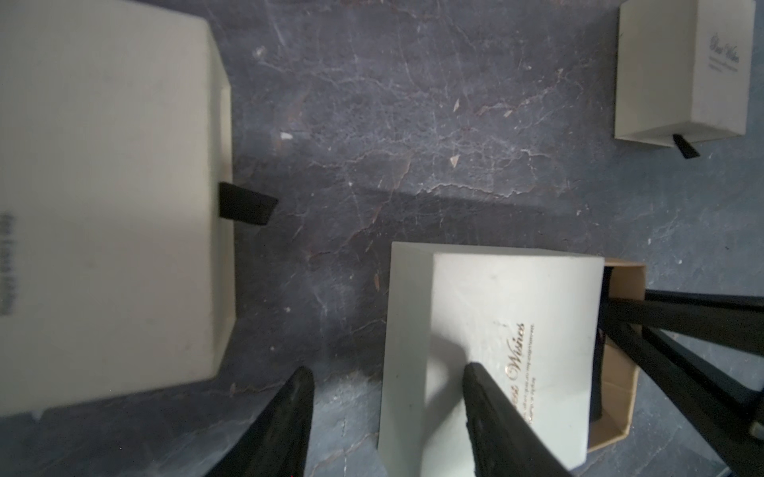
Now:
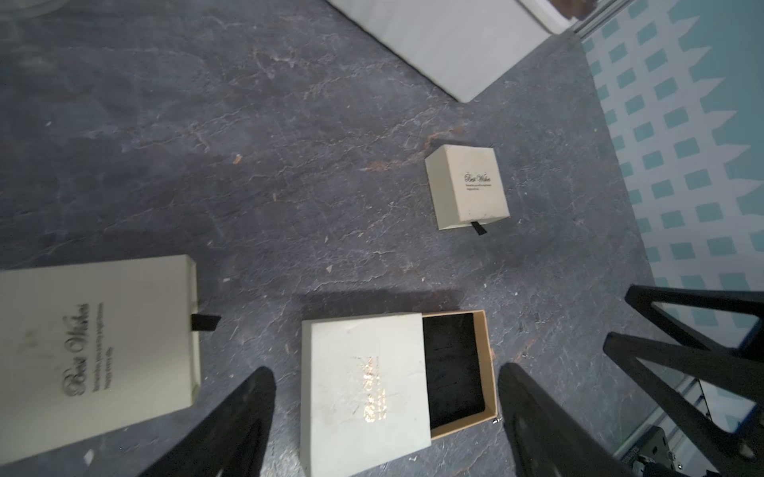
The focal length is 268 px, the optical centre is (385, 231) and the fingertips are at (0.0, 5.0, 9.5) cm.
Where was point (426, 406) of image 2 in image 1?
[586, 409]
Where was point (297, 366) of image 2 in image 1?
[387, 312]
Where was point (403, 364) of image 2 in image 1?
[564, 339]
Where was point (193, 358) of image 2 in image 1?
[224, 274]
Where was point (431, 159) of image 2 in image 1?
[635, 6]
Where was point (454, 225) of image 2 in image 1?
[644, 134]
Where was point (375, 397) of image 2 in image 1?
[519, 389]
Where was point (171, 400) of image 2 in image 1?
[176, 359]
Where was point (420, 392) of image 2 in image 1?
[581, 387]
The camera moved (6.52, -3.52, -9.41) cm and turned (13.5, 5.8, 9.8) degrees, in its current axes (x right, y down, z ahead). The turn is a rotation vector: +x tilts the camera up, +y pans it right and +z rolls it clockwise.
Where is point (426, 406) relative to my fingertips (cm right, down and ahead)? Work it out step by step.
In image 1: (586, 409)
Lens distortion: small
With the camera's turn undone = (586, 409) rotated by (-13.5, -5.8, -9.8) degrees = (614, 455)
Disparity in x = 614 − 426 = 188 px
Pixels from centre = 614 − 385 = 229 px
Depth = (focal length × move right − pixels from centre × move ahead) ÷ disparity = (268 × 6.52 − 229 × (-9.41)) ÷ 188 = (1747.36 − (-2154.89)) ÷ 188 = 3902.25 ÷ 188 = 20.8 cm
Right of the camera ≈ 3.2 cm
Down from the camera ≈ 12.8 cm
Offset = (right, down, depth) − fingertips = (3.2, 12.8, 20.8) − (0.0, 5.0, 9.5) = (3.2, 7.8, 11.3) cm
Is that point where the fingertips would close? no
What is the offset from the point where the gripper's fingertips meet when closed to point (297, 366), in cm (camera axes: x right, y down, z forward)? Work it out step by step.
In image 1: (387, 312)
Lens distortion: small
With the camera's turn undone = (387, 312) rotated by (-13.5, -5.8, -9.8) degrees = (380, 388)
Disparity in x = 380 − 297 = 83 px
Pixels from centre = 380 − 385 = -5 px
Depth = (focal length × move right − pixels from centre × move ahead) ÷ disparity = (268 × 6.52 − (-5) × (-9.41)) ÷ 83 = (1747.36 − 47.05) ÷ 83 = 1700.31 ÷ 83 = 20.5 cm
Right of the camera ≈ -6.7 cm
Down from the camera ≈ 9.7 cm
Offset = (right, down, depth) − fingertips = (-6.7, 9.7, 20.5) − (0.0, 5.0, 9.5) = (-6.7, 4.7, 11.0) cm
Is that point where the fingertips would close? no
